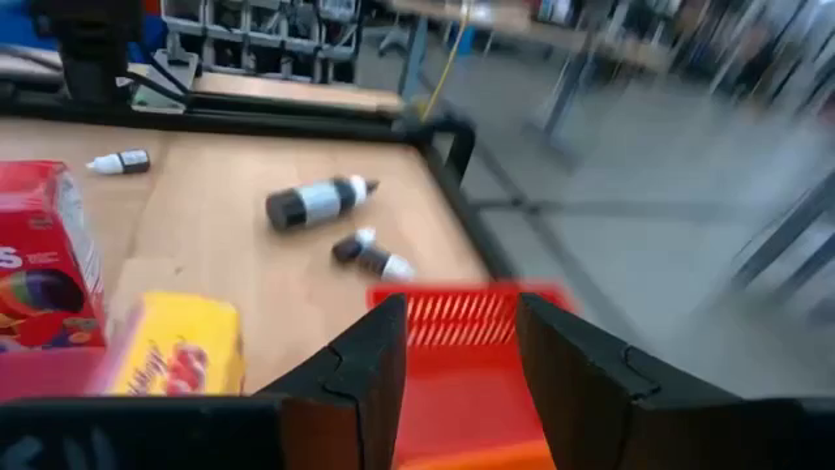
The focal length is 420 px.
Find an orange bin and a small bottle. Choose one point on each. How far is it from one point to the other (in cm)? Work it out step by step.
Orange bin: at (471, 428), depth ≈ 27.4 cm
Small bottle: at (315, 203), depth ≈ 37.9 cm
Difference across the image ≈ 20.1 cm
Depth difference = 37.9 − 27.4 = 10.5 cm
Straight-line distance = √(difference across the image² + depth difference²) = √(20.1² + 10.5²) = 22.7 cm
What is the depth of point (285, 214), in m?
0.364
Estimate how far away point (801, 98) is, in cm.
415.6
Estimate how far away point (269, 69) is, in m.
1.906
